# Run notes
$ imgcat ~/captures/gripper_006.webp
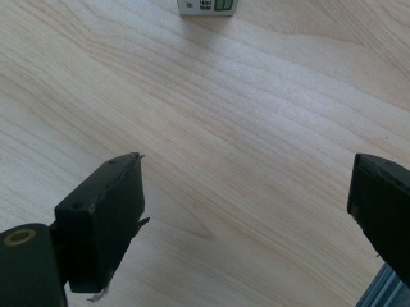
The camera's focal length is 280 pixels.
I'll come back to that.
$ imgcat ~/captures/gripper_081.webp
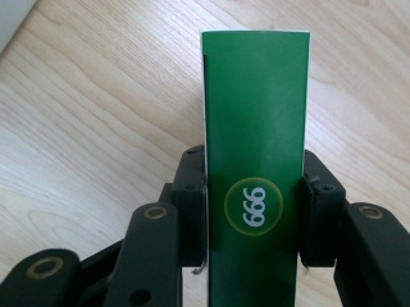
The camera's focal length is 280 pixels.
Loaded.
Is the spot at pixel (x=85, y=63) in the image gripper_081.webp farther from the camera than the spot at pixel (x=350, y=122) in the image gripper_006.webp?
Yes.
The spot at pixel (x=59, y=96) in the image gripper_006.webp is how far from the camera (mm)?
142 mm.
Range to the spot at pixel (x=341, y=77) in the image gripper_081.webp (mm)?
211 mm.
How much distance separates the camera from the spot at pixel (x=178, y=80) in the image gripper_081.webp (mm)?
207 mm.
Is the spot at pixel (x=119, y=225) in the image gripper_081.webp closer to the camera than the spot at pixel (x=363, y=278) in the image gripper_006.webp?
No.
